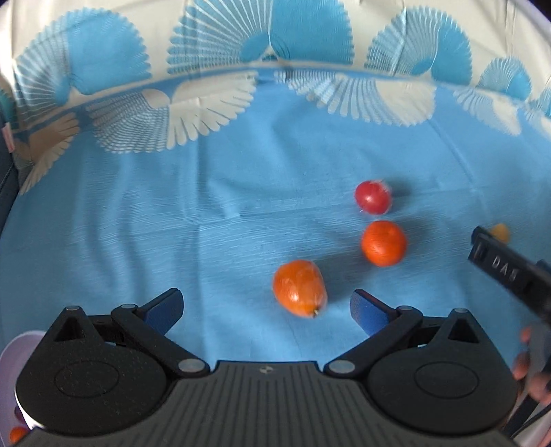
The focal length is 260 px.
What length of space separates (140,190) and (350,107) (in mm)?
274

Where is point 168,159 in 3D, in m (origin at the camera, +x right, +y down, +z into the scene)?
(-0.111, -0.078, 0.262)

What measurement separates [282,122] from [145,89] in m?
0.218

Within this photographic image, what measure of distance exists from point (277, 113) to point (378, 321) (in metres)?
0.264

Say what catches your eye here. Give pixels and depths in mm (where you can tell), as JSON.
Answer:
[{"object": "red fruit", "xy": [372, 197], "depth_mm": 202}, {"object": "oval orange fruit", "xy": [298, 287], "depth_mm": 163}, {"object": "small yellow-brown fruit", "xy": [500, 232]}, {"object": "pale bowl", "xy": [17, 350]}]

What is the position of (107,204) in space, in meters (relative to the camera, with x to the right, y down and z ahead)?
(-0.173, -0.027, 0.235)

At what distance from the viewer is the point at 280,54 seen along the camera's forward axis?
1.003 ft

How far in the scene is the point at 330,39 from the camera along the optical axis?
0.969ft

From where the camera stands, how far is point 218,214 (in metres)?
0.223

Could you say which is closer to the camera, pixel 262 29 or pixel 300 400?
pixel 300 400

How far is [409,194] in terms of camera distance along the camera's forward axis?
8.92 inches

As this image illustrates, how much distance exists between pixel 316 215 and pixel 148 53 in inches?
12.47

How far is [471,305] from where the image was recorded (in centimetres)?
16.7

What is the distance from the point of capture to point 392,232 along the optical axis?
0.181m

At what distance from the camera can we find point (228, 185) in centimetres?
23.8

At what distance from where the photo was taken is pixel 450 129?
0.281 m

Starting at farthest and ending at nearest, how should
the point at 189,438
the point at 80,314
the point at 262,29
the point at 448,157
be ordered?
the point at 262,29
the point at 448,157
the point at 80,314
the point at 189,438

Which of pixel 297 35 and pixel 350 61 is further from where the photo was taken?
pixel 350 61
